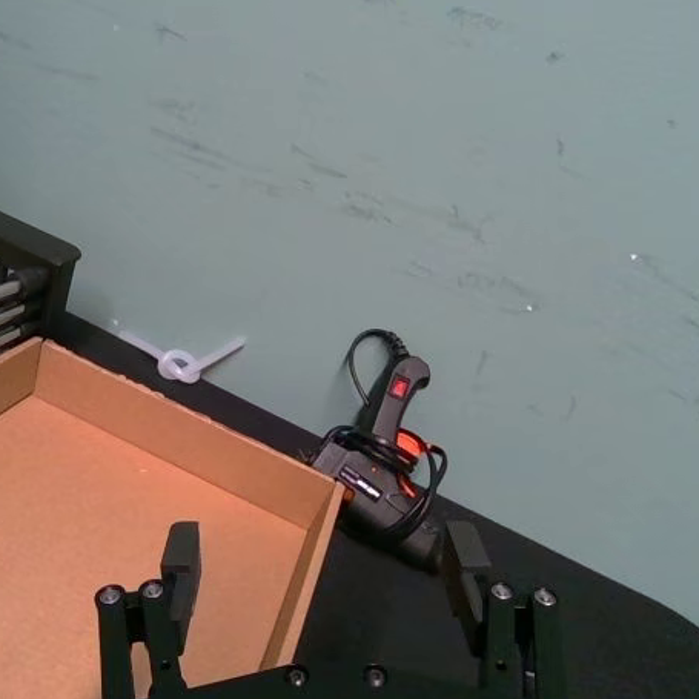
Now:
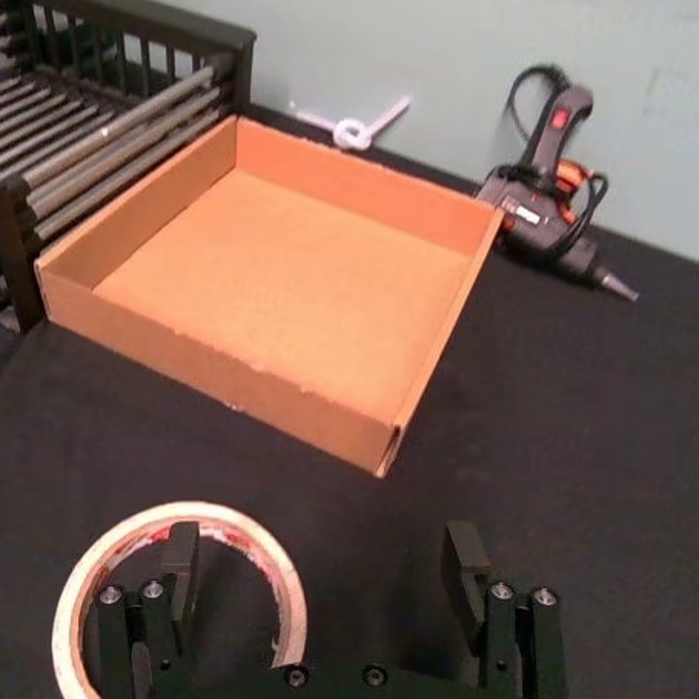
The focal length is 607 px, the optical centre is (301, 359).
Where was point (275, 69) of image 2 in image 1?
[100, 285]
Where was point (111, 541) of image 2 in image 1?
out of view
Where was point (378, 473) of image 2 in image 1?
out of view
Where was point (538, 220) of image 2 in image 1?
[379, 495]
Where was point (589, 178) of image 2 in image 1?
[427, 451]
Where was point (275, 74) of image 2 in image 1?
[97, 287]
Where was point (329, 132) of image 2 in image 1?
[154, 360]
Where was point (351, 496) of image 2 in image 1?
out of view
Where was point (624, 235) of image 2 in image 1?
[456, 503]
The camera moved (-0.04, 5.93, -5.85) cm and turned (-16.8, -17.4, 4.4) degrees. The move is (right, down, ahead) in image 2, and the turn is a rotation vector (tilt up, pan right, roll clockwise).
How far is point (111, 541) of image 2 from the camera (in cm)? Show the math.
Match in image 1: out of view, so can't triangulate
Depth by eye: about 24.3 cm
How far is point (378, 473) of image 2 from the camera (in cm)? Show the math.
Match in image 1: out of view, so can't triangulate
Depth by eye: about 28.3 cm
